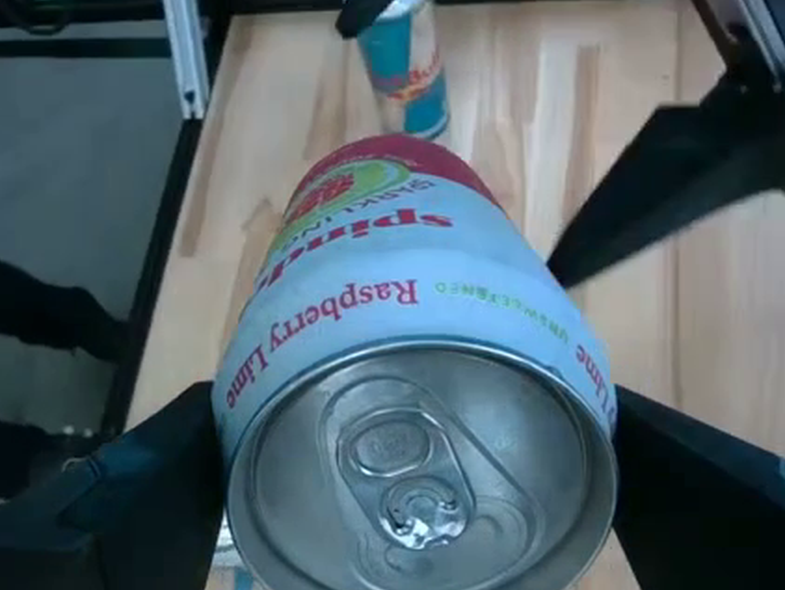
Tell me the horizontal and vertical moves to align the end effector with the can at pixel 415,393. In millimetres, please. 4 mm to the left and 13 mm up
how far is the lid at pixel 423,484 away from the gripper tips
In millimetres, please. 17 mm
